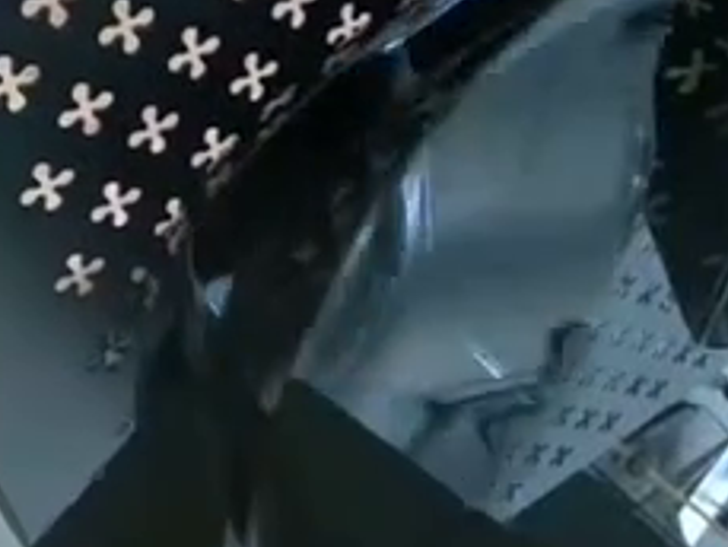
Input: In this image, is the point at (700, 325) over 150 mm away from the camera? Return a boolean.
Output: True
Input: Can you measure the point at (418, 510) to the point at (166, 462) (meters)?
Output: 0.020
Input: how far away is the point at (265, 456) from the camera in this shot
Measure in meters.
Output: 0.095
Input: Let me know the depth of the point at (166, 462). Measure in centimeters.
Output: 8.1
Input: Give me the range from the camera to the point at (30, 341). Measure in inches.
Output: 5.5
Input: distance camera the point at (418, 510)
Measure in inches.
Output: 3.0
